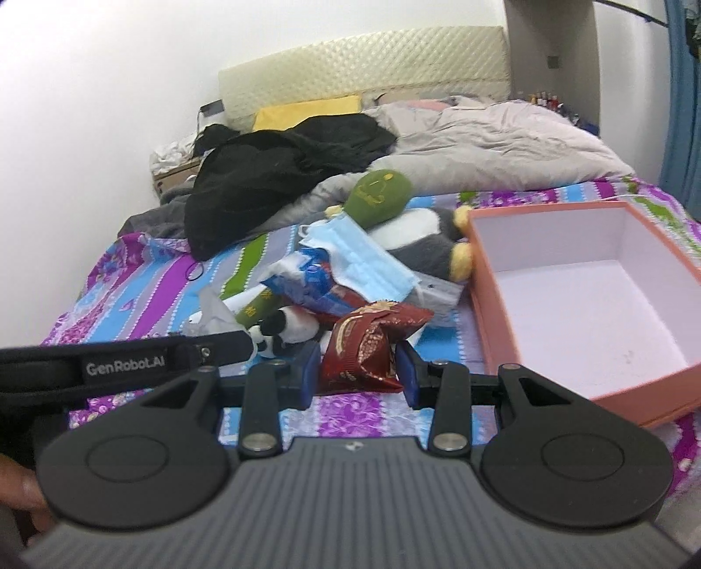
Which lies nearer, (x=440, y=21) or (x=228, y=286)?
(x=228, y=286)

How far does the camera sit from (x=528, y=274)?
0.491 m

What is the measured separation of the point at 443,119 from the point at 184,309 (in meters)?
1.051

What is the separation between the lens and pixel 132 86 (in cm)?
135.5

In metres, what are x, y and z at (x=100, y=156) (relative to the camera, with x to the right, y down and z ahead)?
(-1.313, -0.584, 1.215)

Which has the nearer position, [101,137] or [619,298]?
[619,298]

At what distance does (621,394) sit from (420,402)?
0.699ft

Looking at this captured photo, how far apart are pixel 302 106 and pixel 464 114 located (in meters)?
1.033

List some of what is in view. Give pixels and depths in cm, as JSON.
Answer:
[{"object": "red snack packet", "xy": [372, 341], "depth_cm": 13.4}, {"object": "striped bedsheet", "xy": [131, 271], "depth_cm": 76.2}]

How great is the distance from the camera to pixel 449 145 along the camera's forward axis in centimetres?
84.6

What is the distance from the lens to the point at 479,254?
1.276 ft

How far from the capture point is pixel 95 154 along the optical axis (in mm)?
1180

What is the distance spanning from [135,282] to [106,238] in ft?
3.130

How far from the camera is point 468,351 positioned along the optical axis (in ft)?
1.297

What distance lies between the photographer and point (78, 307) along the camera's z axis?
646 millimetres

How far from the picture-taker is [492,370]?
335mm

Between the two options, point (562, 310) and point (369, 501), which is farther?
point (562, 310)

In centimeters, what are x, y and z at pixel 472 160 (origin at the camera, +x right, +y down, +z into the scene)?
(27.3, -25.8, 70.2)
